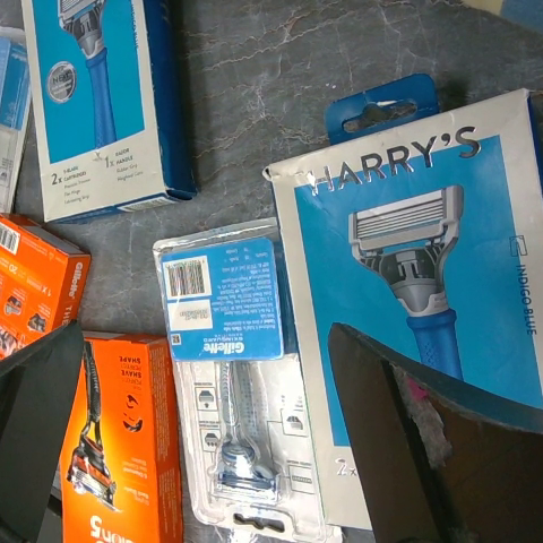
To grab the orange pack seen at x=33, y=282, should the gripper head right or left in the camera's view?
left
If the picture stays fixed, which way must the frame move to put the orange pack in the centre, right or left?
left
